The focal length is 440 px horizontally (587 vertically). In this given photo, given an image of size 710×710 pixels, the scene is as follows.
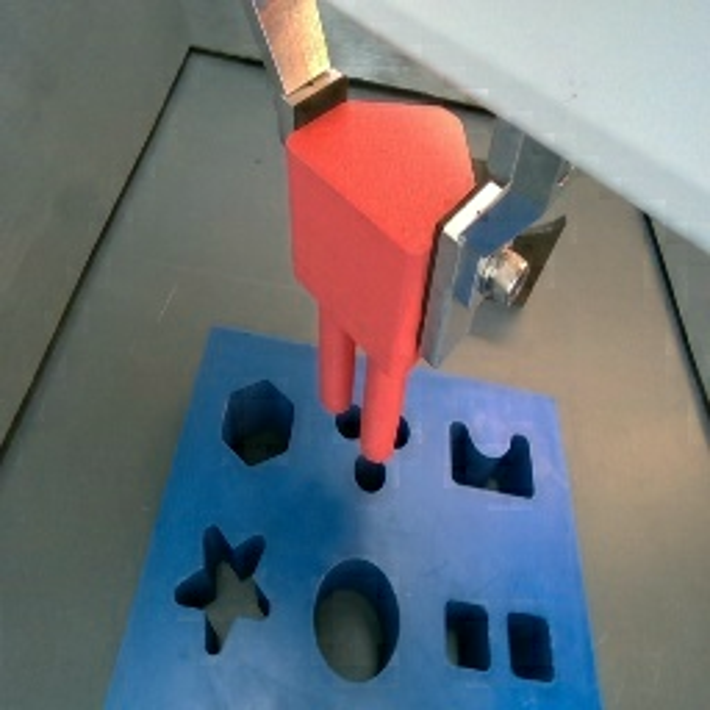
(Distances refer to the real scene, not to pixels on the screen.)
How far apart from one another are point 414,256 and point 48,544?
267 millimetres

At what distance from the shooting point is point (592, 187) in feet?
1.59

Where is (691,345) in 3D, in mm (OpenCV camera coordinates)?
(308, -8, 384)

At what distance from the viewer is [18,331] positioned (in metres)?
0.29

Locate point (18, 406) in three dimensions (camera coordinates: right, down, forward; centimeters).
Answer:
(-21.9, 2.4, 28.6)

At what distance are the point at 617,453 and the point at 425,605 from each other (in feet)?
0.68

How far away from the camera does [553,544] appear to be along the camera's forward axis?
0.24 m

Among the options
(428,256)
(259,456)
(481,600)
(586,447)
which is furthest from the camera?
(586,447)

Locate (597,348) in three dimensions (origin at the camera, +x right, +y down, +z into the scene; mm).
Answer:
(220, -6, 378)

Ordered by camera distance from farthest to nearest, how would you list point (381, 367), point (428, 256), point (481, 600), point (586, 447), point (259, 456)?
point (586, 447) → point (259, 456) → point (481, 600) → point (381, 367) → point (428, 256)

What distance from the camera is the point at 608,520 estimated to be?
30.7 cm

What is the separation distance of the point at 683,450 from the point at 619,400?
0.172ft

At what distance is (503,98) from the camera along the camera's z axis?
0.07 m

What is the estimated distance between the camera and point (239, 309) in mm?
351

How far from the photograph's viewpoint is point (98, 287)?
0.34 meters

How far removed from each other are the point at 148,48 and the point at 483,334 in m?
0.40

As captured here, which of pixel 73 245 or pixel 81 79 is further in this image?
pixel 81 79

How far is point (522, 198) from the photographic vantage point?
0.10m

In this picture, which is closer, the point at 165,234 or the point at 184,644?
the point at 184,644

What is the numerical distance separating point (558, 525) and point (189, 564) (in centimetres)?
20.2

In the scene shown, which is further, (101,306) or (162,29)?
(162,29)

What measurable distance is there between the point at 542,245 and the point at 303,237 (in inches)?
10.70

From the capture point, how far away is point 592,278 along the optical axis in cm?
41.7
